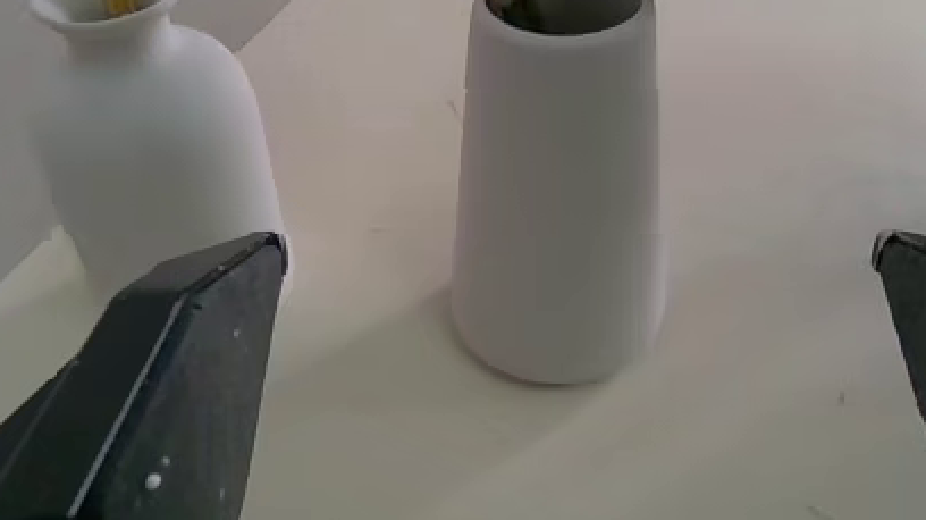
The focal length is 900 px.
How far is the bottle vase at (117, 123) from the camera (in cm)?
29.2
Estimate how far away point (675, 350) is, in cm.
33.7
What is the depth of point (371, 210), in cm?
40.4
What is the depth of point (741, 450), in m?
0.303
